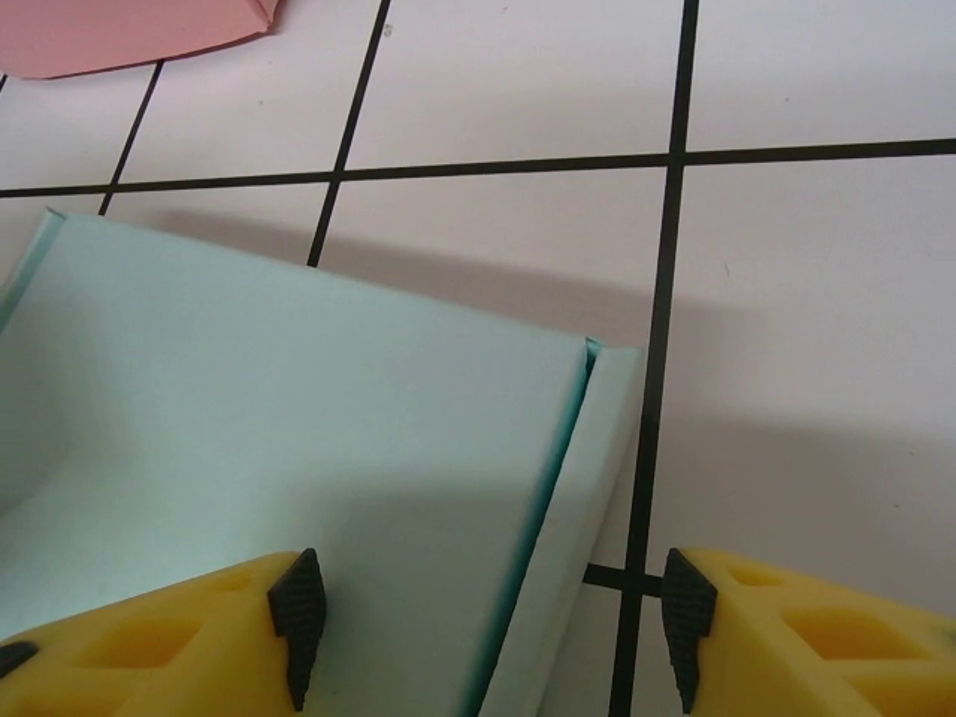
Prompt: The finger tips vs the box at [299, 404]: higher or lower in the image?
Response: lower

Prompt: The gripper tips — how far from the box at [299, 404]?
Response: ~0.047 m

